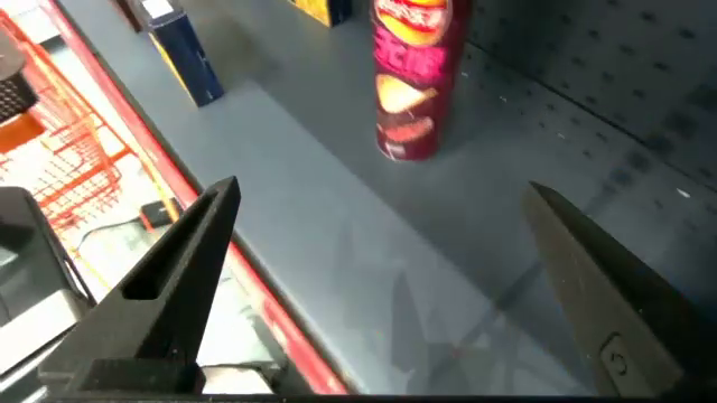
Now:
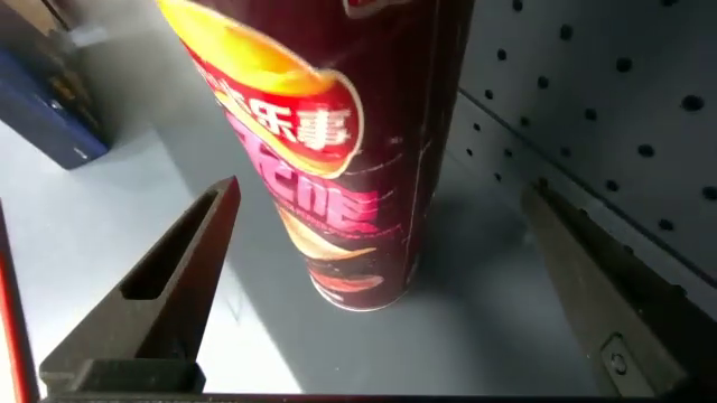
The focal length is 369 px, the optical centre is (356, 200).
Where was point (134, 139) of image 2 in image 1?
[233, 84]
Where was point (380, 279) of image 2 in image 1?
[432, 125]
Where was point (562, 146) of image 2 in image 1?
[518, 46]
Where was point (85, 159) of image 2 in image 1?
[209, 95]
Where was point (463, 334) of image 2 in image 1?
[472, 169]
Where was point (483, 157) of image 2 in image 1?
[474, 67]
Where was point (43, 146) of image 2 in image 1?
[189, 84]
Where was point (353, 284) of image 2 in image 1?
[415, 127]
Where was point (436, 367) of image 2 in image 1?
[459, 186]
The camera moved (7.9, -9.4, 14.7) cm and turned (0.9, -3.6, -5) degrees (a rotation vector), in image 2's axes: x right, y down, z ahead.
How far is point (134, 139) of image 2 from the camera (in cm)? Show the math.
Match in image 1: (233, 84)
Lens distortion: small
Corrected for the turn = (233, 84) rotated by (-0.9, 3.6, 5) degrees = (269, 83)
Disparity in x = 269 − 134 = 135 px
Pixels from centre = 269 − 356 = -87 px
Depth = (focal length × move right − pixels from centre × move ahead) ÷ disparity = (369 × 7.9 − (-87) × 14.7) ÷ 135 = (2915.1 − (-1278.9)) ÷ 135 = 4194 ÷ 135 = 31.1 cm
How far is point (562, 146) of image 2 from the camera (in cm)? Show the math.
Match in image 1: (518, 46)
Lens distortion: small
Corrected for the turn = (518, 46) rotated by (-0.9, 3.6, 5) degrees = (558, 64)
Disparity in y = 64 − 146 = -82 px
Pixels from centre = 64 − 200 = -136 px
Depth = (focal length × move down − pixels from centre × move ahead) ÷ disparity = (369 × (-9.4) − (-136) × 14.7) ÷ (-82) = (-3468.6 − (-1999.2)) ÷ (-82) = -1469.4 ÷ (-82) = 17.9 cm
